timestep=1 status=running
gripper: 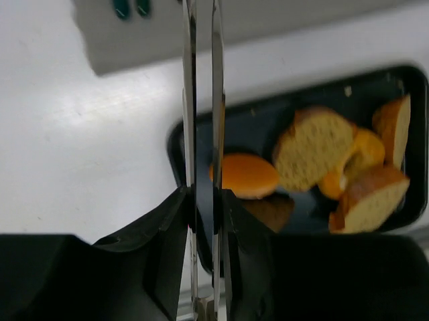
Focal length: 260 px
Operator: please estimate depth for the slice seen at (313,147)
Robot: 0.319 m
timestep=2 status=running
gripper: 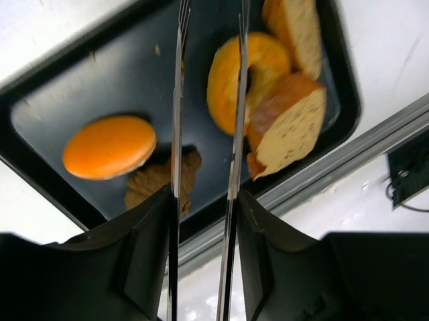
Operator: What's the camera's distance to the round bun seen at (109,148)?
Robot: 0.231 m
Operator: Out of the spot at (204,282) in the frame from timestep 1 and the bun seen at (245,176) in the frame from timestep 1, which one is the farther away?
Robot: The spot at (204,282) in the frame from timestep 1
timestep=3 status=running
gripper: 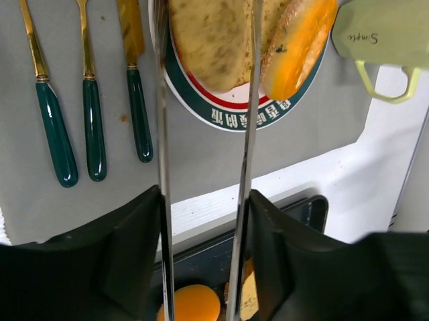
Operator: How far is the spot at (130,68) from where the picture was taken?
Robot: 0.205 m
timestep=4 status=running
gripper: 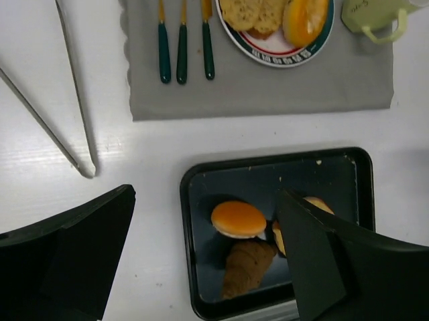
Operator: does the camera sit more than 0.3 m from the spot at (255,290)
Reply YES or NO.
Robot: YES
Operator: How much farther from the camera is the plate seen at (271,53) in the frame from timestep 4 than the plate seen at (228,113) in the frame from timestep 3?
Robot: 0.146 m
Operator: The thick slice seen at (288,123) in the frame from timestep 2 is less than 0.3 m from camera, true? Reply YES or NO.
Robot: YES
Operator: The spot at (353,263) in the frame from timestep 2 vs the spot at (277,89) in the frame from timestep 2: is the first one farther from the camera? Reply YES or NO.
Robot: NO
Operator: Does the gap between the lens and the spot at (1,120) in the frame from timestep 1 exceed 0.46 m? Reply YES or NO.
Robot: NO
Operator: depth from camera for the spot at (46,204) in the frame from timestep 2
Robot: 0.282 m
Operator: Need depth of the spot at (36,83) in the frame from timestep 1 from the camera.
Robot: 0.299 m
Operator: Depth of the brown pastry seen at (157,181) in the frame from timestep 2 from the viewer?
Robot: 0.252 m
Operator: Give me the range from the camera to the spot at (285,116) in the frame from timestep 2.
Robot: 0.237 m
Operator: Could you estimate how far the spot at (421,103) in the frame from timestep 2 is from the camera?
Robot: 0.366 m
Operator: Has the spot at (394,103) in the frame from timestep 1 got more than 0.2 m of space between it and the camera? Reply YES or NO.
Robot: YES
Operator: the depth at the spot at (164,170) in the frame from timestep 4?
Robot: 0.382 m
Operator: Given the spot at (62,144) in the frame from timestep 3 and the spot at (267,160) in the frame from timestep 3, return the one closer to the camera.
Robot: The spot at (62,144) in the frame from timestep 3
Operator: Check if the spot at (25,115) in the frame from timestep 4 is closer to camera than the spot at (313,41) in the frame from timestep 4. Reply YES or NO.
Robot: YES
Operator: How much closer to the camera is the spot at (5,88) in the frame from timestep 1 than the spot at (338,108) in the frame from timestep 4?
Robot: 0.152 m
